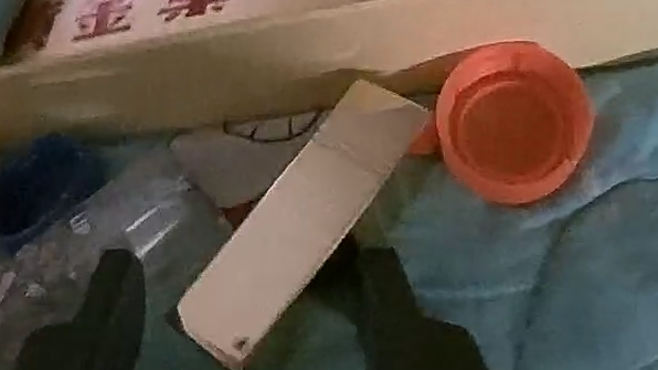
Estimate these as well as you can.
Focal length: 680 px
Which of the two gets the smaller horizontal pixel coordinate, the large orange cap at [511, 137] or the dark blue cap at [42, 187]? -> the dark blue cap
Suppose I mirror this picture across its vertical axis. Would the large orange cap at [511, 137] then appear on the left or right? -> left
